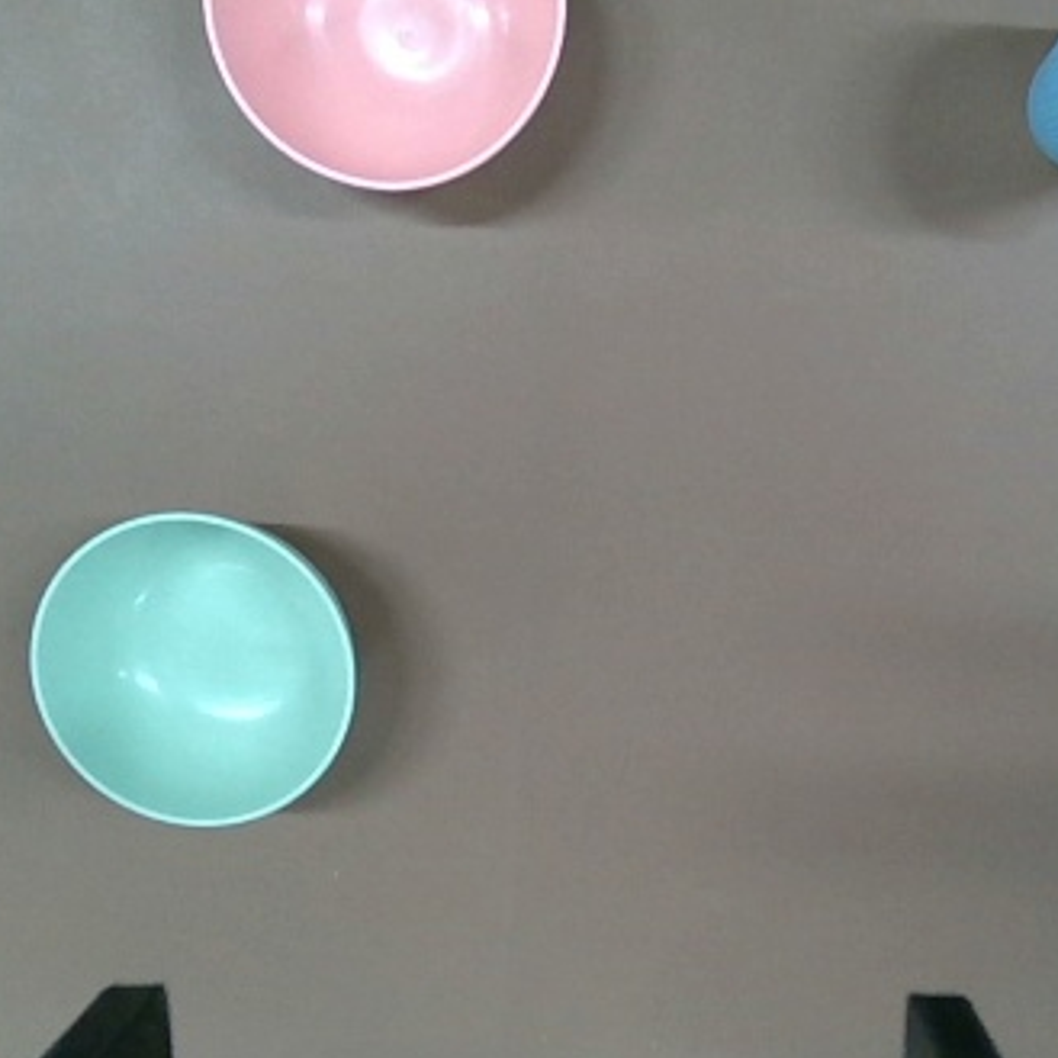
Query: If you covered the half of the photo that does show the green bowl at pixel 191,644, which half would stay visible, left or right?
a: right b: left
Result: a
Query: If you read the photo like a line of English text, does the green bowl at pixel 191,644 come after or before the middle?
a: after b: before
Result: b
